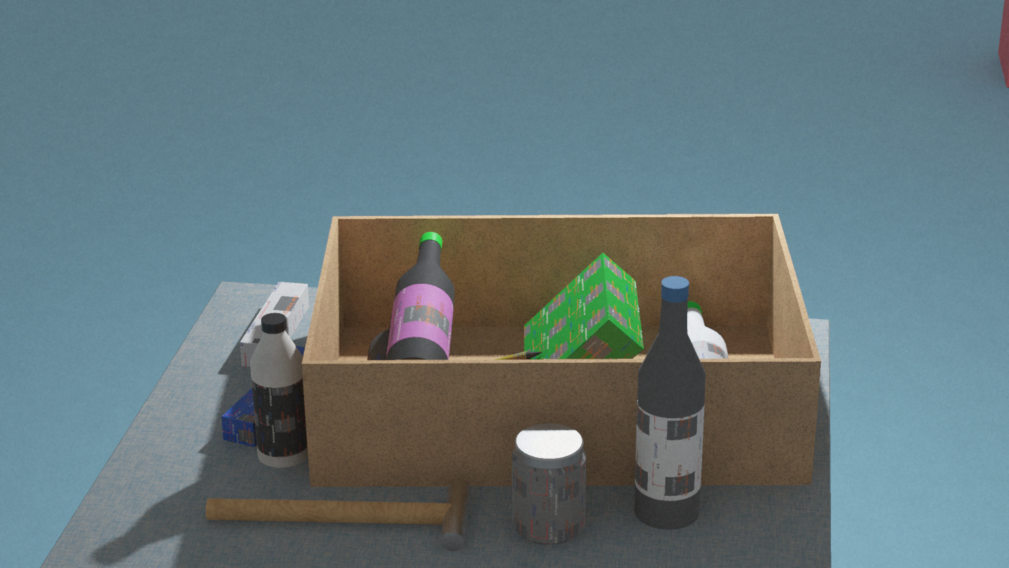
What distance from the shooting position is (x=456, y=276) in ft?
8.251

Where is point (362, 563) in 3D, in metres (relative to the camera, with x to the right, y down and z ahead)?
(-0.160, 0.314, 2.067)

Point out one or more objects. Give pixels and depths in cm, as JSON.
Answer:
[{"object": "bottle", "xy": [669, 419], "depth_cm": 205.1}, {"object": "box", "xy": [589, 318], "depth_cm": 230.1}]

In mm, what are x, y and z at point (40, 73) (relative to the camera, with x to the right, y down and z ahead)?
(-1350, -611, 5351)

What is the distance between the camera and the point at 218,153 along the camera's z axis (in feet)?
15.791

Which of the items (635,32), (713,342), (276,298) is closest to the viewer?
(713,342)

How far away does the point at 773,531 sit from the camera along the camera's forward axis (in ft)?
6.935

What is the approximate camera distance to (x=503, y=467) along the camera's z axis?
2191 millimetres

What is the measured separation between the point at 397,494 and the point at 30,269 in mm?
2268

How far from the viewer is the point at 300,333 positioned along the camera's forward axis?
2545 millimetres

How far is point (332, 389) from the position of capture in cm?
214.3

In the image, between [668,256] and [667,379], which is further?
[668,256]

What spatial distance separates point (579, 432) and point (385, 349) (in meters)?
0.311

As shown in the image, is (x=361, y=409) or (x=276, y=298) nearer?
(x=361, y=409)

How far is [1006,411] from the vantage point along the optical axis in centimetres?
363.0

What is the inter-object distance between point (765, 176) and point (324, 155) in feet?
3.745

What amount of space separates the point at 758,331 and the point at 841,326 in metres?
1.463

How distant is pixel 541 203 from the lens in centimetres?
451.8
